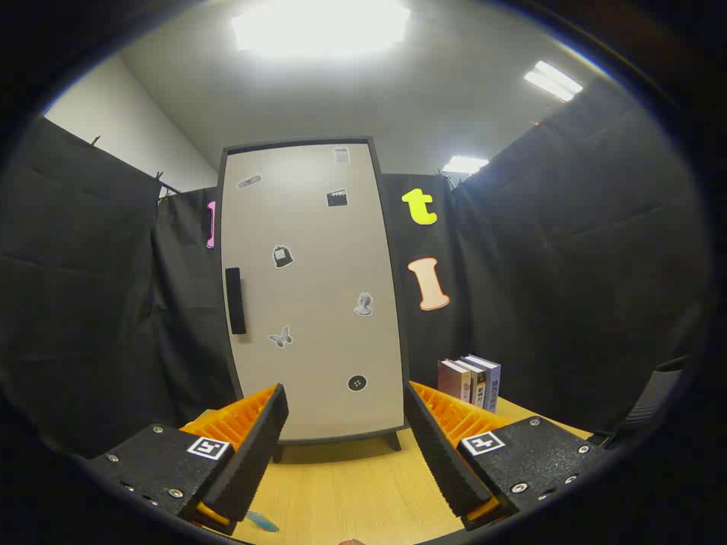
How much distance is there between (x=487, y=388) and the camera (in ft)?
1.592

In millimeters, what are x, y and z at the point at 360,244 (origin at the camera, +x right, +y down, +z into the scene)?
(-5, -65, 501)

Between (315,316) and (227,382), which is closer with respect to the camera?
(315,316)

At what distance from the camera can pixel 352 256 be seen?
1.623 feet

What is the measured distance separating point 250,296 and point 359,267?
0.742ft

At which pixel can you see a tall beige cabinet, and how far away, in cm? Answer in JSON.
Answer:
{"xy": [310, 291], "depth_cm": 47.0}

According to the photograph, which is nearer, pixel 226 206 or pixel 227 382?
pixel 226 206

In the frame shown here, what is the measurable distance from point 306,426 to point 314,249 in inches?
16.64

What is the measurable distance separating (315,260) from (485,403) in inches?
22.25

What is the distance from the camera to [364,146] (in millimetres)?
542

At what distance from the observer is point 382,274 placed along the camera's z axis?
499mm

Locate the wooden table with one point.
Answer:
(348, 484)

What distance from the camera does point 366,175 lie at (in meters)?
0.528

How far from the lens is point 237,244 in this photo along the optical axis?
458 millimetres

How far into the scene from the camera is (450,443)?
0.242ft

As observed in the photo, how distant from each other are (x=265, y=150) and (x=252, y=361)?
1.810ft

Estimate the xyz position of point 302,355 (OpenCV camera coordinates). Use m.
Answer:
(-0.117, 0.184, 0.445)

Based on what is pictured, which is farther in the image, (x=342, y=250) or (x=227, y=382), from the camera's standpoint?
(x=227, y=382)

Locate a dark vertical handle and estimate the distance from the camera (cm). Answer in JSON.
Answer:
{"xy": [235, 300], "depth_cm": 42.6}

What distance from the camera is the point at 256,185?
19.14 inches
